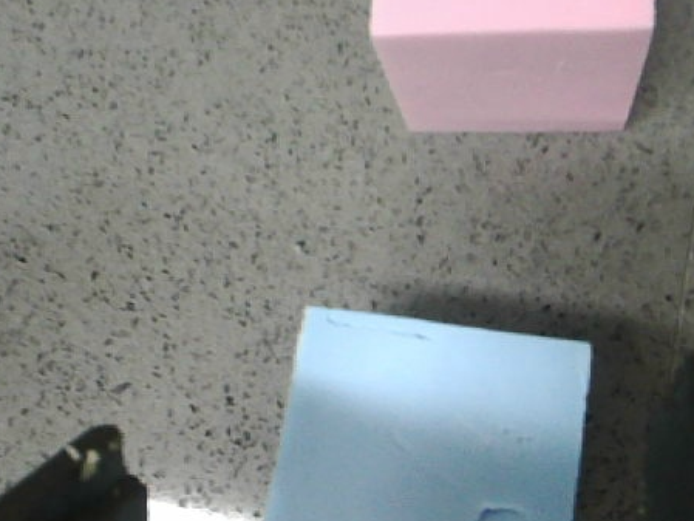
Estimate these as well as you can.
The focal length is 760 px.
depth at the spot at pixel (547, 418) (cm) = 14.9
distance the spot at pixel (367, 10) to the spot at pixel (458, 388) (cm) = 14.0
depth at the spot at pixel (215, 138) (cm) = 24.6
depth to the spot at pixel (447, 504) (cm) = 14.9
